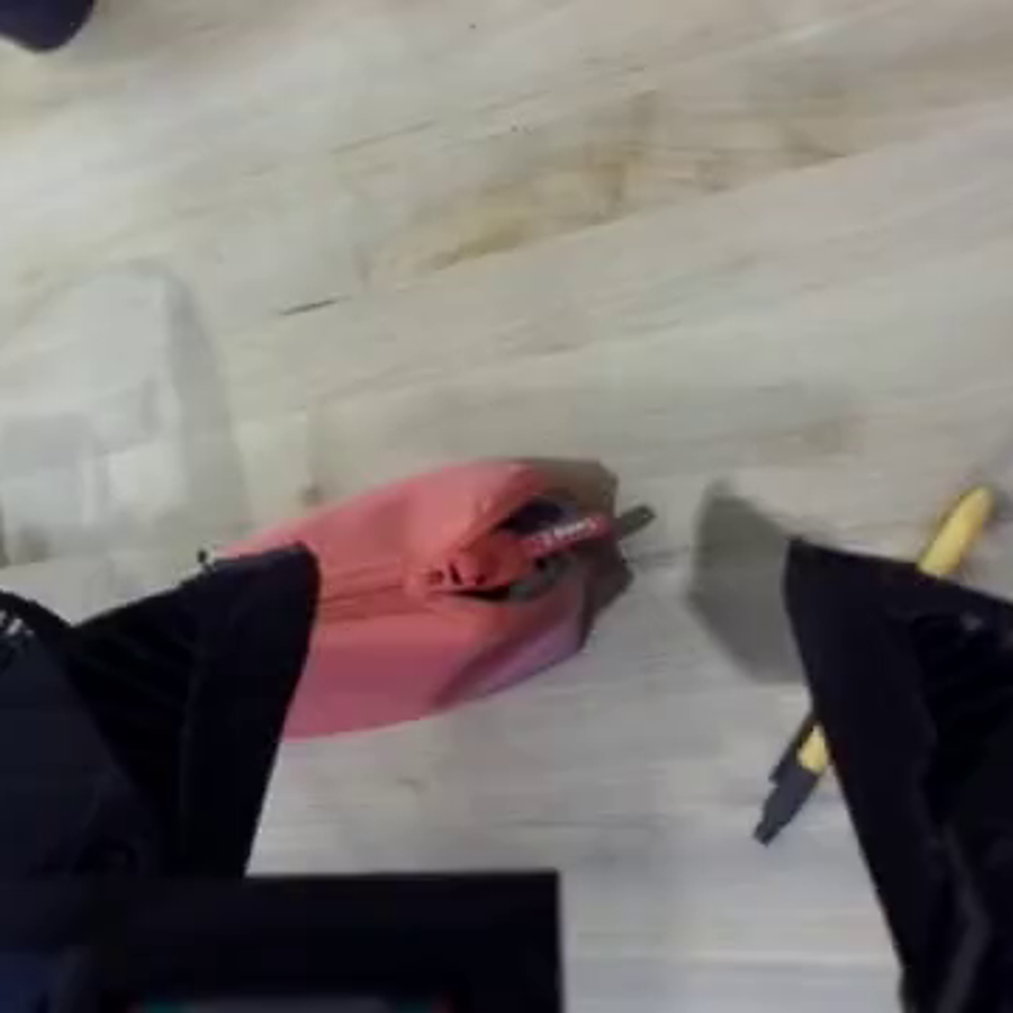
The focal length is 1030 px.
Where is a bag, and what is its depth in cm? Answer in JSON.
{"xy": [465, 552], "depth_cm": 33.6}
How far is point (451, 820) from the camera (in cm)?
42.8
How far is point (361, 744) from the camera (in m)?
0.447
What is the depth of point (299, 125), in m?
0.464
